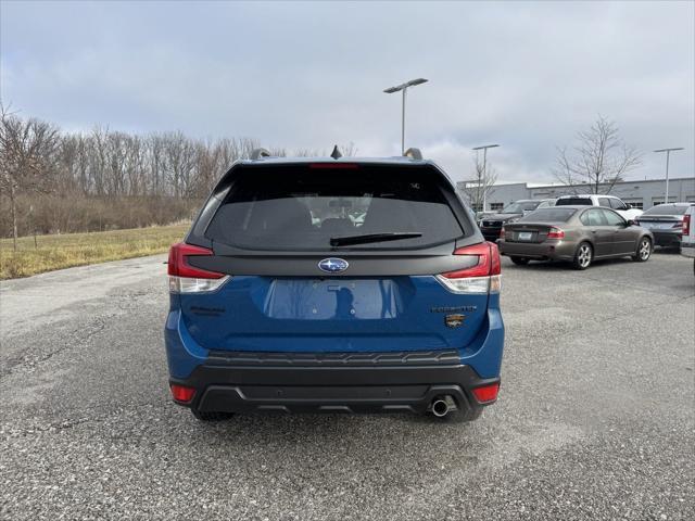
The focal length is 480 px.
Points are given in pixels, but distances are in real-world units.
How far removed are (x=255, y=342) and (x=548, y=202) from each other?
1980cm

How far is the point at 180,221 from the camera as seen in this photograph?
4875 cm

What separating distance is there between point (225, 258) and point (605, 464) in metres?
2.53

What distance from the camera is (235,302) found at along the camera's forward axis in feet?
8.12

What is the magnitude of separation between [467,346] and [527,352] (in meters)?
2.88

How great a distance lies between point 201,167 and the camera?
53.1 m

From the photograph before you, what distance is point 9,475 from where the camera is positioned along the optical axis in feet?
8.96

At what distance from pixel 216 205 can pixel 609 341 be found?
485 centimetres

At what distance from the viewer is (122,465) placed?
112 inches

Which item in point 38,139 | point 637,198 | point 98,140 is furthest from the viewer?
point 98,140

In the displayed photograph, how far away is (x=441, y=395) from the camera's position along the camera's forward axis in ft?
8.30

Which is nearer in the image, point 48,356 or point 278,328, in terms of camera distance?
point 278,328

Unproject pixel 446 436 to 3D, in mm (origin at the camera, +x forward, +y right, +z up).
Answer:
(3199, 667, -1184)

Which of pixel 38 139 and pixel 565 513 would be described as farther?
pixel 38 139

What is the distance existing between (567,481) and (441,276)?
138 centimetres

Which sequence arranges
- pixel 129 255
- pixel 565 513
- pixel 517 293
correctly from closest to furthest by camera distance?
1. pixel 565 513
2. pixel 517 293
3. pixel 129 255

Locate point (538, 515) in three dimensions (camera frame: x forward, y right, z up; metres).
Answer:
(2.38, 0.95, -1.27)

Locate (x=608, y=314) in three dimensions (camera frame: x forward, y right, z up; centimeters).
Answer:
(683, 374, -77)

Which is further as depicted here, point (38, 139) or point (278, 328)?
point (38, 139)

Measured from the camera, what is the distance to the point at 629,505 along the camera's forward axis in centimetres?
246

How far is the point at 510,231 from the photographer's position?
11570mm

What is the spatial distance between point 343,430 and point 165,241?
67.3 feet

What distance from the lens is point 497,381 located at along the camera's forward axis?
8.80 feet
